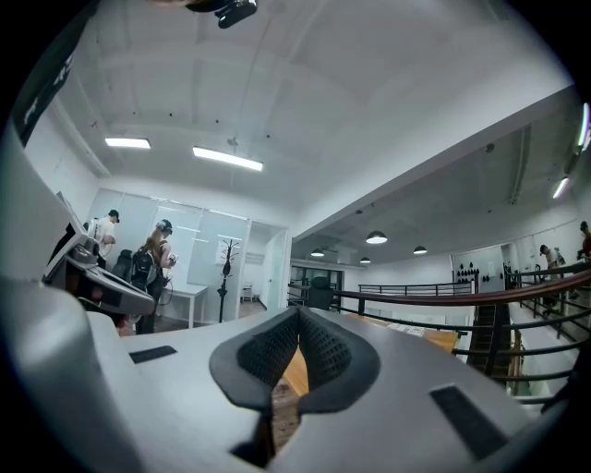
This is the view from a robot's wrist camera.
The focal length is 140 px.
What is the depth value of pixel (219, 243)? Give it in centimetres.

Approximately 316.2 cm.

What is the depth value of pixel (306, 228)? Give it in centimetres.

Approximately 333.8 cm.

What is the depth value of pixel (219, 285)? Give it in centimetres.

Approximately 295.5 cm.

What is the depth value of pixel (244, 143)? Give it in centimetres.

Approximately 286.6 cm.

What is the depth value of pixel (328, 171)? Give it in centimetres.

Approximately 294.7 cm.

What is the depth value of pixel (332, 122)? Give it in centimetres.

Approximately 235.7 cm.

